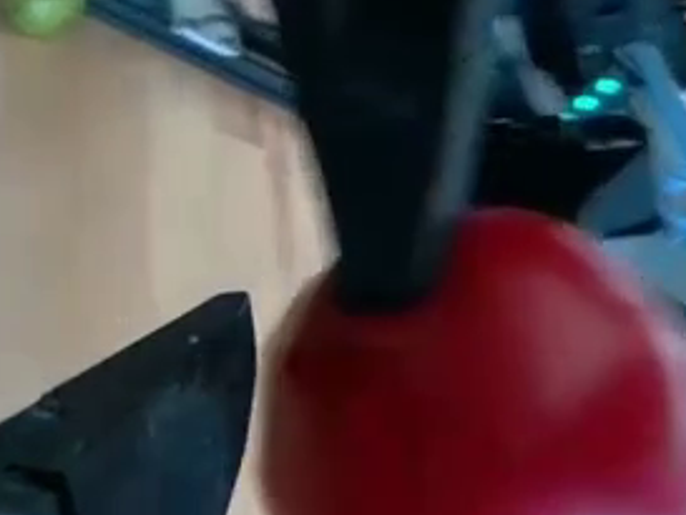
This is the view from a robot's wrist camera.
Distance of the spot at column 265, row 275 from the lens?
54.9 centimeters
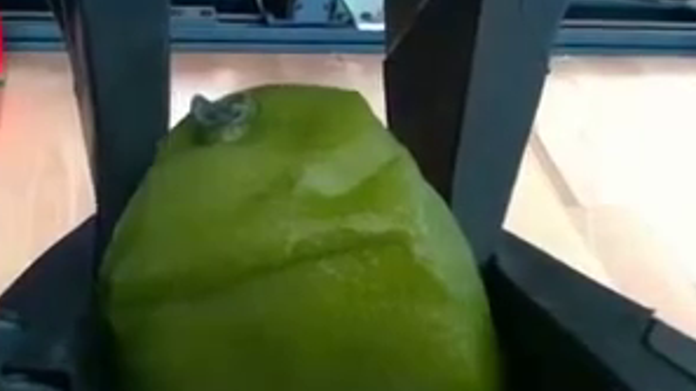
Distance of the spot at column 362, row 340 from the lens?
7.5 centimeters
